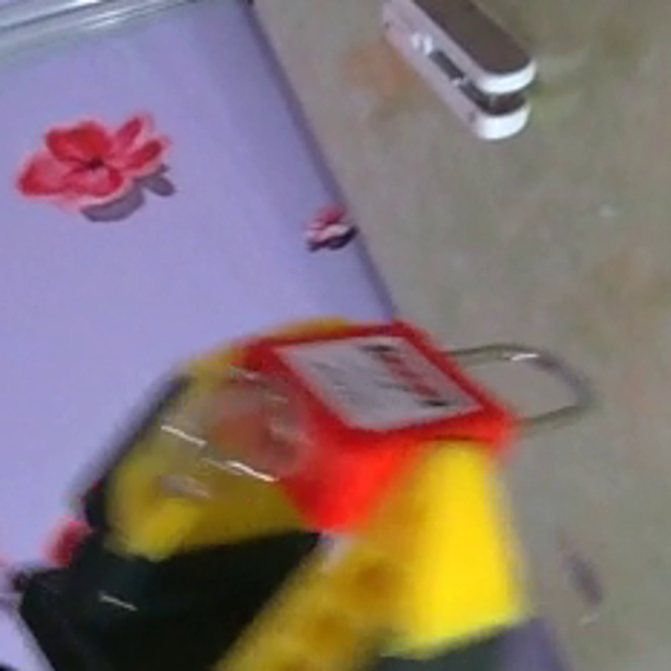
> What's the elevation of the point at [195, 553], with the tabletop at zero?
Its height is 243 millimeters.
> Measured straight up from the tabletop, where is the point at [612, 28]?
It's 0 millimeters up.
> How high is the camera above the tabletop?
It's 269 millimeters up.
